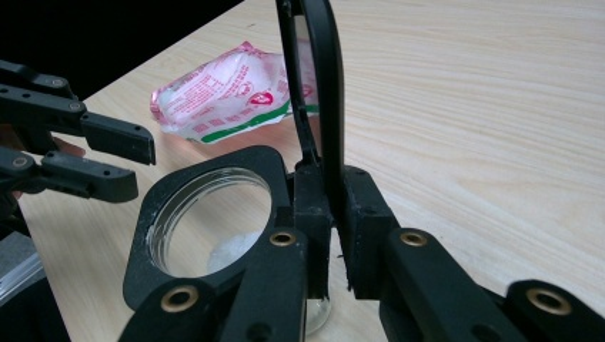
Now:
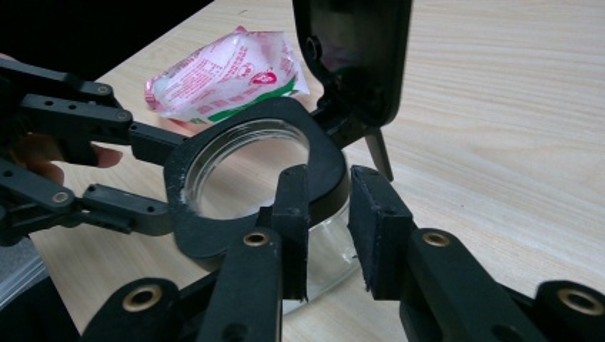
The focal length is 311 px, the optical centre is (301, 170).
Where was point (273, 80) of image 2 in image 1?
[269, 101]
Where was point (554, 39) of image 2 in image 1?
[547, 72]
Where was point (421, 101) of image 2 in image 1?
[413, 128]
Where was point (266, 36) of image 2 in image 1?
[267, 56]
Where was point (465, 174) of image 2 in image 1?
[448, 205]
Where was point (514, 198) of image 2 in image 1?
[492, 233]
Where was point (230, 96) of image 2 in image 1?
[227, 115]
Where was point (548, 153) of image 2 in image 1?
[530, 189]
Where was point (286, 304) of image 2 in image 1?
hidden
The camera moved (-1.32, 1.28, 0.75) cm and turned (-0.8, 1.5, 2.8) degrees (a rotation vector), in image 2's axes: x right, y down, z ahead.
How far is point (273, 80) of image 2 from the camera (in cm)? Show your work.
Same point in image 1: (269, 101)
Lens distortion: small
Without the rotation = (269, 101) rotated by (0.8, -1.5, -2.8) degrees = (257, 98)
Parallax in y = 98 − 80 = 18 px
Pixels from centre = 98 − 170 = -72 px
Depth = (focal length × move down − pixels from centre × move ahead) / parallax = (311 × 1.28 − (-72) × 0.75) / 18 = (398.08 − (-54)) / 18 = 452.08 / 18 = 25.1 cm
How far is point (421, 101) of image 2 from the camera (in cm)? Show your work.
Same point in image 1: (413, 128)
Lens distortion: small
Without the rotation = (413, 128) rotated by (0.8, -1.5, -2.8) degrees = (402, 119)
Parallax in x = 402 − 421 = -19 px
Pixels from centre = 402 − 301 = 101 px
Depth = (focal length × move right − pixels from centre × move ahead) / parallax = (311 × (-1.32) − 101 × 0.75) / (-19) = (-410.52 − 75.75) / (-19) = -486.27 / (-19) = 25.6 cm
